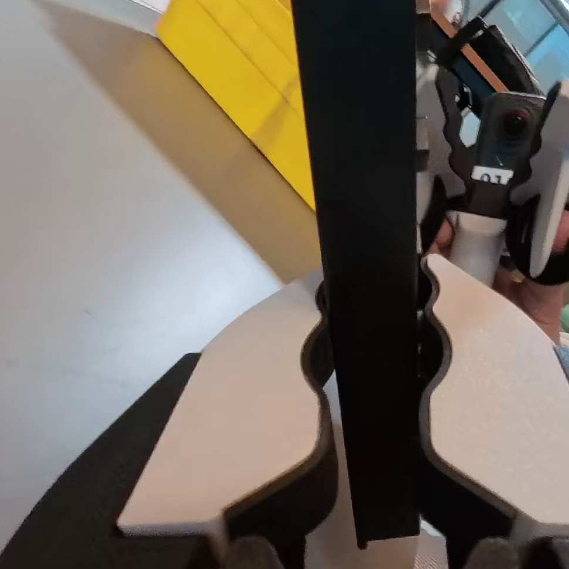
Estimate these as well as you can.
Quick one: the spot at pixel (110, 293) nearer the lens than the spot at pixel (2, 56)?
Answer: yes
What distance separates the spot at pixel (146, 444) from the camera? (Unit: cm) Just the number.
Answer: 8.0
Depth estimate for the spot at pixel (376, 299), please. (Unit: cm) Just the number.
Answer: 9.9
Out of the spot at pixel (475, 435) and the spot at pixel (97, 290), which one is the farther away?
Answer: spot at pixel (97, 290)
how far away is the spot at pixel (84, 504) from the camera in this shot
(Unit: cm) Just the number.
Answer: 7.2
